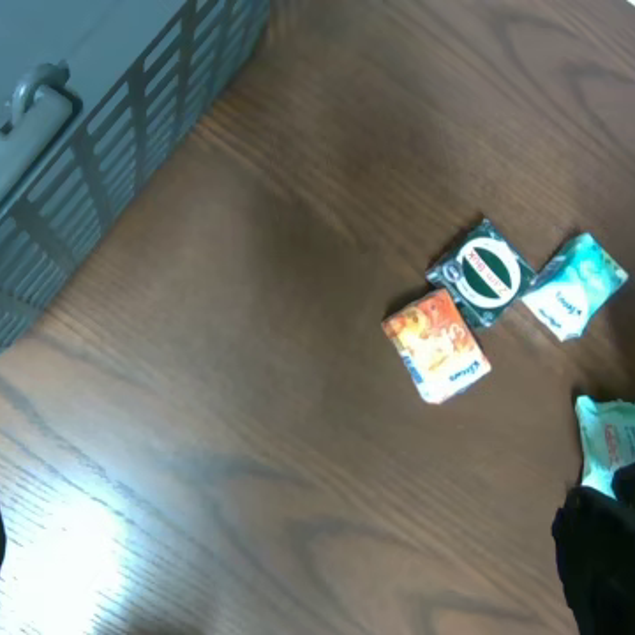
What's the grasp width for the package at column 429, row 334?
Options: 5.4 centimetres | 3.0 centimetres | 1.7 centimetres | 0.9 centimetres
5.4 centimetres
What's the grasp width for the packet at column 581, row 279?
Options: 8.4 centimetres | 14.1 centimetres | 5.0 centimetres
5.0 centimetres
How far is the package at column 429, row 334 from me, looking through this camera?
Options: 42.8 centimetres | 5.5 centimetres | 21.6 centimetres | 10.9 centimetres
42.8 centimetres
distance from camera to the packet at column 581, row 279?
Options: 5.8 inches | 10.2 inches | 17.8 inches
17.8 inches
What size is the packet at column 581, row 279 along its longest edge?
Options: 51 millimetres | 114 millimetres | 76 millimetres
76 millimetres
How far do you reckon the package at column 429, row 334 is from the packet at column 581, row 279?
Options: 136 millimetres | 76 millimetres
136 millimetres
